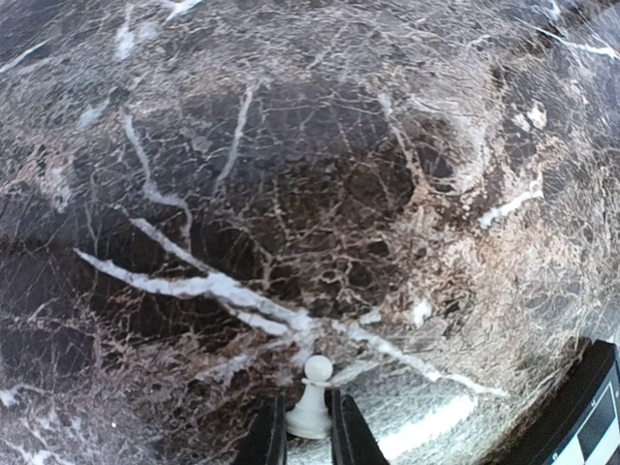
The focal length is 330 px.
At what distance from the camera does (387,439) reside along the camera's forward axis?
0.100 meters

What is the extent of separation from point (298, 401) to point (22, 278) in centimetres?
10.2

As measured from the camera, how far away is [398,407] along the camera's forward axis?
10.2cm

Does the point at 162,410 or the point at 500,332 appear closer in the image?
the point at 162,410

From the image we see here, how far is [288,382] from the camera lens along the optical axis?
97 millimetres

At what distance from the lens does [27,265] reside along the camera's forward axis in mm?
86

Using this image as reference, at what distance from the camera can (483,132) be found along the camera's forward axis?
0.115 metres

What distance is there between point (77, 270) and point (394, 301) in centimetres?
10.3

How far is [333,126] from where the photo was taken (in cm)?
10.5

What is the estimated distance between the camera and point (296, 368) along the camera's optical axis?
98 mm

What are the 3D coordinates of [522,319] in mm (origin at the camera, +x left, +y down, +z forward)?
(-90, 35, 113)

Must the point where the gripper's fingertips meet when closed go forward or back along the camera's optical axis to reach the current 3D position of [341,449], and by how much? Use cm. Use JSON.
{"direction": "back", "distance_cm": 2.8}

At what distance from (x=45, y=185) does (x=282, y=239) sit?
84 millimetres

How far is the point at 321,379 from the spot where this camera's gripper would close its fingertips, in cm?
1.0

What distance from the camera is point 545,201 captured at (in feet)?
0.390

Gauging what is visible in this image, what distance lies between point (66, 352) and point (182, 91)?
9.5cm

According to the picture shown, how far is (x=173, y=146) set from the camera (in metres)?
0.097

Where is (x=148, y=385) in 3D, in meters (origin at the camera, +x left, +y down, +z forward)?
(0.048, 0.048, 0.090)

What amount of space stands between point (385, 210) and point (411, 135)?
0.030 m

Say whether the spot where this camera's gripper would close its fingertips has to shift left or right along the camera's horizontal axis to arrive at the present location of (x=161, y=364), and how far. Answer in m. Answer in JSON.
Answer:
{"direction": "left", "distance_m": 0.046}

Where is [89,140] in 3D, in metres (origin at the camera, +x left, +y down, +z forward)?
(0.070, -0.031, 0.092)

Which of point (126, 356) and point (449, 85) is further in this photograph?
point (449, 85)

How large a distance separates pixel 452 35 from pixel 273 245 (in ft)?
0.389

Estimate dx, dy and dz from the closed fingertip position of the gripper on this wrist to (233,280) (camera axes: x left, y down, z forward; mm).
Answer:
(23, -40, 4)
